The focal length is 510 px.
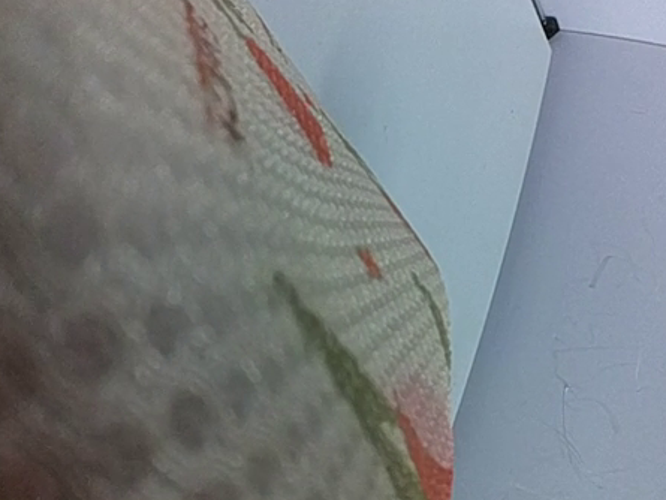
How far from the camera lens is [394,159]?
1.022ft

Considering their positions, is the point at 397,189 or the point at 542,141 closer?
the point at 397,189

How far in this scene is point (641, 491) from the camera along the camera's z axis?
46.9 cm

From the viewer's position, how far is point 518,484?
1.792ft

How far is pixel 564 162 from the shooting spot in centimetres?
57.2

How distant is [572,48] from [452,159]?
0.350 meters

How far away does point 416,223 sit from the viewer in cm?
35.9

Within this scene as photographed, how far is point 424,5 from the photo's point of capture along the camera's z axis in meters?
0.296

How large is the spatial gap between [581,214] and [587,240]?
31mm

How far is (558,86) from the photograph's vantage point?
586mm

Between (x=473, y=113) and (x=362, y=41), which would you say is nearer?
(x=362, y=41)

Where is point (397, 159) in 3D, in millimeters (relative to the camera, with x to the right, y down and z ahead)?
(40, -57, 316)

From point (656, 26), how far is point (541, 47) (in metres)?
0.154

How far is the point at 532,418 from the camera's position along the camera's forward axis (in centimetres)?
55.2

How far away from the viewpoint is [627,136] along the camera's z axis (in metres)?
0.534

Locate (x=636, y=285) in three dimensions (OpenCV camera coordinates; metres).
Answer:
(0.345, 0.039, 0.510)

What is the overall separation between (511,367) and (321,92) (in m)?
0.454

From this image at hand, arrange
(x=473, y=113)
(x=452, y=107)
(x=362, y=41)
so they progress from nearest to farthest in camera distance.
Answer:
1. (x=362, y=41)
2. (x=452, y=107)
3. (x=473, y=113)

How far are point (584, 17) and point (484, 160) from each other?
28.9 centimetres

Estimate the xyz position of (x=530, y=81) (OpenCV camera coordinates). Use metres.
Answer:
(0.211, -0.184, 0.506)

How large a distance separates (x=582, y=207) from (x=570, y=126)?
10.4 cm

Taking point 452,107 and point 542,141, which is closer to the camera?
point 452,107

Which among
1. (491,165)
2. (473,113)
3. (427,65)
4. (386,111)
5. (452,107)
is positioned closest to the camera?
(386,111)
